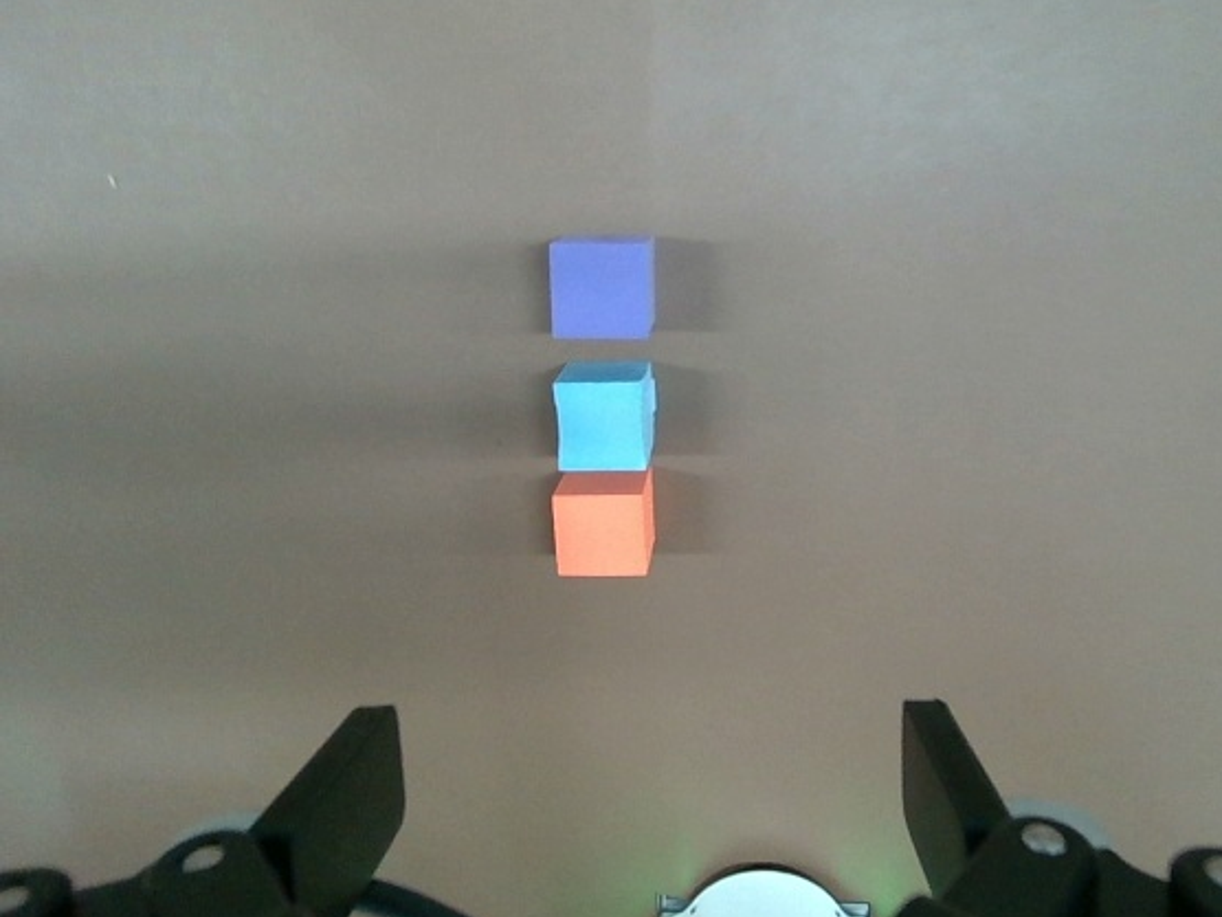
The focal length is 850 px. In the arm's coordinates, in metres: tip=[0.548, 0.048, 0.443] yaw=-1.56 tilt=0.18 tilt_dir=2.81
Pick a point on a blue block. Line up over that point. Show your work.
Blue block: pixel (603, 396)
Spot straight below the gripper: (724, 314)
Gap right in the image: about -0.079 m
Gap up in the image: about -0.046 m
Image right, in the arm's axes = (cos(yaw), sin(yaw)) = (cos(-1.56), sin(-1.56)) = (0.011, -1.000)
Image up, in the arm's axes = (-sin(yaw), cos(yaw)) = (1.000, 0.011)
Move = gap right * image right + gap up * image up = -0.079 * (0.011, -1.000) + (-0.046) * (1.000, 0.011) = (-0.047, 0.078) m
Target = tip + move = (0.548, 0.048) + (-0.047, 0.078) = (0.501, 0.126) m
Length of the move = sqrt((-0.047)^2 + 0.078^2) = 0.091 m
Lined up before the move (within 0.02 m)? 0.091 >= 0.02, so no
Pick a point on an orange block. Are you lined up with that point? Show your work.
Orange block: pixel (603, 511)
Spot straight below the gripper: (724, 314)
Gap right in the image: about -0.080 m
Gap up in the image: about -0.122 m
Image right, in the arm's axes = (cos(yaw), sin(yaw)) = (cos(-1.56), sin(-1.56)) = (0.011, -1.000)
Image up, in the arm's axes = (-sin(yaw), cos(yaw)) = (1.000, 0.011)
Move = gap right * image right + gap up * image up = -0.080 * (0.011, -1.000) + (-0.122) * (1.000, 0.011) = (-0.123, 0.079) m
Target = tip + move = (0.548, 0.048) + (-0.123, 0.079) = (0.425, 0.127) m
Length of the move = sqrt((-0.123)^2 + 0.079^2) = 0.146 m
Lined up (within 0.02 m)? 0.146 >= 0.02, so no
